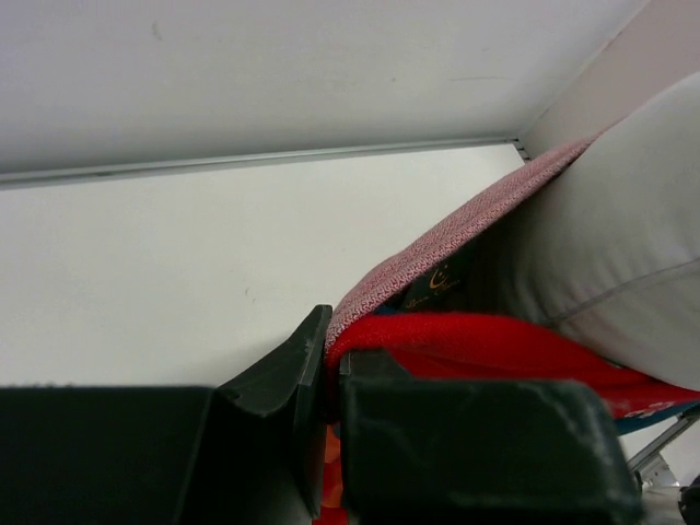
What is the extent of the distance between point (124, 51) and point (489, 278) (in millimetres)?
530

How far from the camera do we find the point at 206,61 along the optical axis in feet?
1.83

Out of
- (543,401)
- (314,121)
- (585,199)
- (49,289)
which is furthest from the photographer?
(314,121)

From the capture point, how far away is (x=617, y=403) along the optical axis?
0.518ft

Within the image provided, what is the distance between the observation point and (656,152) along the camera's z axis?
0.13 m

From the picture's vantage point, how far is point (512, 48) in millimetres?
764

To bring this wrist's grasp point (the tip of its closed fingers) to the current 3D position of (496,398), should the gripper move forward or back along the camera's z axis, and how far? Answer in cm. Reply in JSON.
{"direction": "back", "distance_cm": 11.5}

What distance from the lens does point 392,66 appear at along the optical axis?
0.69m

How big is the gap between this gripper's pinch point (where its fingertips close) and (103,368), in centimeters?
48.5

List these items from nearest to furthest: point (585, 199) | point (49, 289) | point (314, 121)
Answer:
point (585, 199), point (49, 289), point (314, 121)

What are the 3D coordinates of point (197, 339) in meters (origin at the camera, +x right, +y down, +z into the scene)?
(-0.208, 0.096, 0.569)

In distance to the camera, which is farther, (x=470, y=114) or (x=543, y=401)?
(x=470, y=114)

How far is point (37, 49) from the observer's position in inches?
18.46

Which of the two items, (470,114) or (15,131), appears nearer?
(15,131)

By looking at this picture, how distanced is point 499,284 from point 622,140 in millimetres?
74

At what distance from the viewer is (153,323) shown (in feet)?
1.83

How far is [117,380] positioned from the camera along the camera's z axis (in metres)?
0.52

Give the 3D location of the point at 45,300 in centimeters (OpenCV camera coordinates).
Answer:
(-38.1, 4.0, 52.3)

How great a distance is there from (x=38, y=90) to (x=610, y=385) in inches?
25.53

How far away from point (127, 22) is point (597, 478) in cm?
59.8

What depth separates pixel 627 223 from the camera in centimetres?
13.7

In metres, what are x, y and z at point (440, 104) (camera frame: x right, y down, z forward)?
(0.172, -0.323, 0.840)

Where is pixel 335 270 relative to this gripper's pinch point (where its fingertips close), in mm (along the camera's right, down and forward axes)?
(-23, -12, 541)

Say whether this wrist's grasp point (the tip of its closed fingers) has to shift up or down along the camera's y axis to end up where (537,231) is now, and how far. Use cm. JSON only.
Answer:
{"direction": "up", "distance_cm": 3.1}

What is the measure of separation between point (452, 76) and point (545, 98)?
323 millimetres

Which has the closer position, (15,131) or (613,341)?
(613,341)

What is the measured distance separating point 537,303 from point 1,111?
649 millimetres
